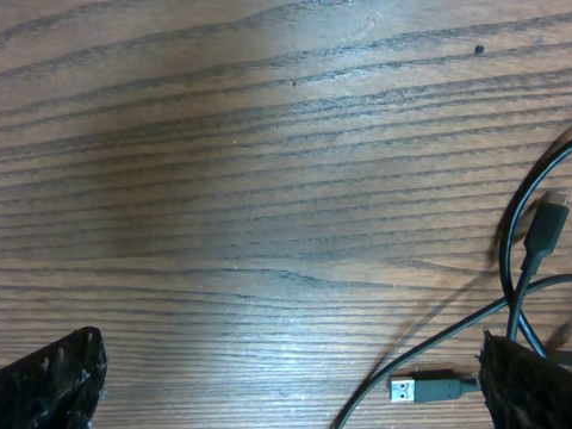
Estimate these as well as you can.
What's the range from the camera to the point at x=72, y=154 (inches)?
6.4 inches.
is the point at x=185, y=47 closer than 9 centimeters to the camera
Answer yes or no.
No.
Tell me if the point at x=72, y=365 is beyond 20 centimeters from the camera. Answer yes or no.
No.
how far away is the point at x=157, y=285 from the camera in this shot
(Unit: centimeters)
18.6 centimeters.
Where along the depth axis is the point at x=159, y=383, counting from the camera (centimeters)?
20.5 centimeters.
